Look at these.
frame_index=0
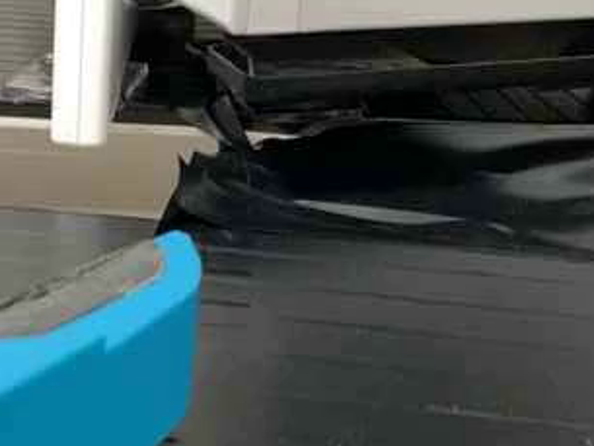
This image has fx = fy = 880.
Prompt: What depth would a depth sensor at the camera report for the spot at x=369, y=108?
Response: It's about 36.7 cm away.

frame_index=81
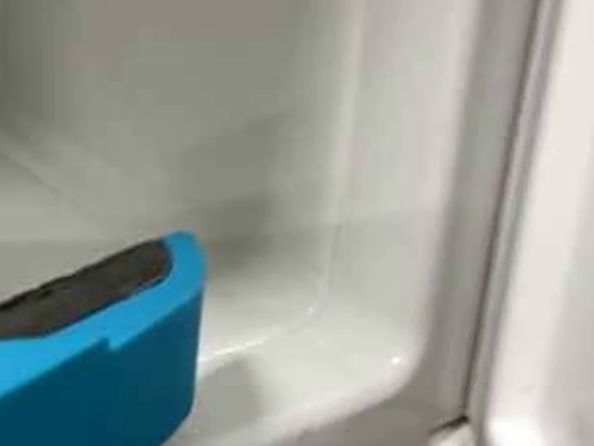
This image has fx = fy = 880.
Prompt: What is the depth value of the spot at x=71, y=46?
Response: Depth: 33.8 cm.

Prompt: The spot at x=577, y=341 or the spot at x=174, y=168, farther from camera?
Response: The spot at x=174, y=168, by depth.

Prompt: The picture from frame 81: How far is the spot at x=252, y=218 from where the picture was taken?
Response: It's 26.6 cm away.

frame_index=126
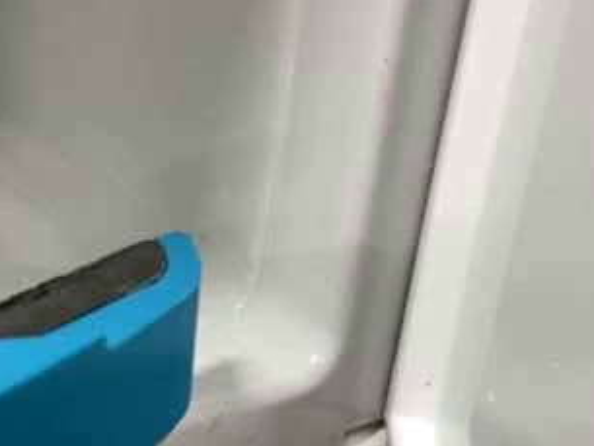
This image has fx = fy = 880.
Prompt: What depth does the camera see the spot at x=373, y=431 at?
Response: About 24.6 cm.

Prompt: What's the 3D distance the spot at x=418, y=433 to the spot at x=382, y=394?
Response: The distance is about 5.0 cm.

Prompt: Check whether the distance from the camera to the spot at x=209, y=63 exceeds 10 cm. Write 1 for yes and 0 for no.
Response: 1

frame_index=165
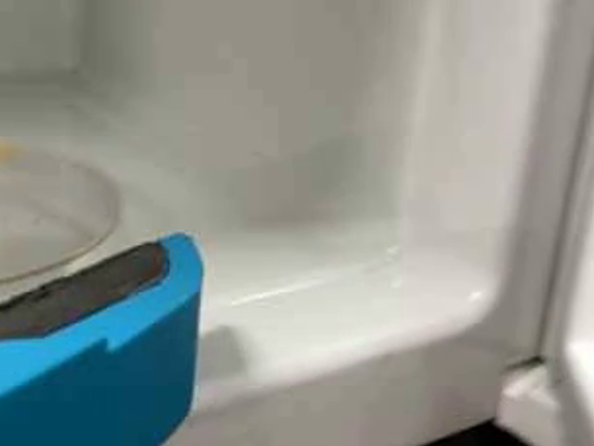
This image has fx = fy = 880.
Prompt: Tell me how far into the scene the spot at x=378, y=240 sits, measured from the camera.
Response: 26.4 cm from the camera.

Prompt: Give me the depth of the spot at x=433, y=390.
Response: About 23.6 cm from the camera.

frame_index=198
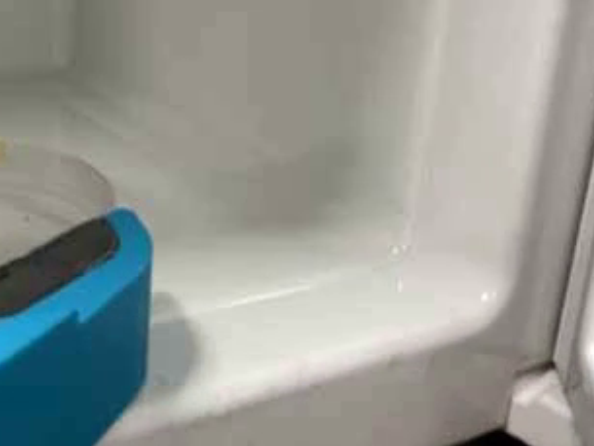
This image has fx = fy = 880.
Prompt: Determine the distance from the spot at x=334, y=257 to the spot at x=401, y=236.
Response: The distance is about 2.0 cm.

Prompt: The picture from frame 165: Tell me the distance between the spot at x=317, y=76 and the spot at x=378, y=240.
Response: That's roughly 5.6 cm.

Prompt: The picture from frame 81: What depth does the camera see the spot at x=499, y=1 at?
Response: Around 19.4 cm.

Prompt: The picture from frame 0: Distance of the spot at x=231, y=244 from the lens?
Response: 24.8 cm, roughly.

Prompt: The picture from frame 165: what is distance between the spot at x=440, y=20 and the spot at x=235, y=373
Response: That's roughly 10.7 cm.

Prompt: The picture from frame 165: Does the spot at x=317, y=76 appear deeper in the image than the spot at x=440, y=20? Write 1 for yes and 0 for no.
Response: 1

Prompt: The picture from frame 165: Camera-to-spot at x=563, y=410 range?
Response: Depth: 23.0 cm.

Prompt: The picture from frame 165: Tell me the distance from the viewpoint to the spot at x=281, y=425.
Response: I'd estimate 20.5 cm.

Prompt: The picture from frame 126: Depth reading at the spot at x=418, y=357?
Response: 19.2 cm or so.

